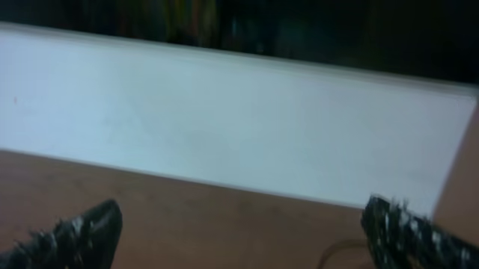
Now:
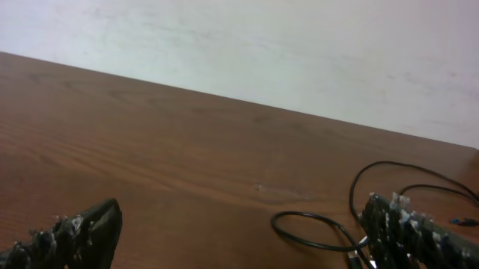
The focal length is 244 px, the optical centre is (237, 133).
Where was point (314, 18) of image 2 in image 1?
[280, 125]
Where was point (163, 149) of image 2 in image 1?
[161, 246]
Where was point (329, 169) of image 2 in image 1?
[298, 255]
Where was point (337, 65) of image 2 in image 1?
[302, 158]
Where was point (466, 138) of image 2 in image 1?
[415, 211]
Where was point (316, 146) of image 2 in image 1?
[288, 231]
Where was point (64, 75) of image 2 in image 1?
[74, 172]
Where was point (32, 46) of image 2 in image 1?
[47, 146]
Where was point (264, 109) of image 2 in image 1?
[245, 195]
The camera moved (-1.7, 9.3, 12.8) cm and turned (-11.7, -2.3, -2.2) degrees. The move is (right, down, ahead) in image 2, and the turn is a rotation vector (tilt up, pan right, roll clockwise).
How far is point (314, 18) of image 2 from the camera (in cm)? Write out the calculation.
In image 1: (280, 125)
Lens distortion: small
Corrected for the turn = (280, 125) rotated by (11.7, 2.3, 2.2) degrees = (293, 76)
Disparity in y = 76 − 18 = 58 px
Pixels from centre = 76 − 133 = -57 px
Depth = (focal length × move down − pixels from centre × move ahead) ÷ disparity = (244 × 9.3 − (-57) × 12.8) ÷ 58 = (2269.2 − (-729.6)) ÷ 58 = 2998.8 ÷ 58 = 51.7 cm
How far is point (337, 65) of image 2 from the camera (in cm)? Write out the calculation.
In image 1: (302, 158)
Lens distortion: small
Corrected for the turn = (302, 158) rotated by (11.7, 2.3, 2.2) degrees = (313, 111)
Disparity in y = 111 − 65 = 46 px
Pixels from centre = 111 − 133 = -22 px
Depth = (focal length × move down − pixels from centre × move ahead) ÷ disparity = (244 × 9.3 − (-22) × 12.8) ÷ 46 = (2269.2 − (-281.6)) ÷ 46 = 2550.8 ÷ 46 = 55.5 cm
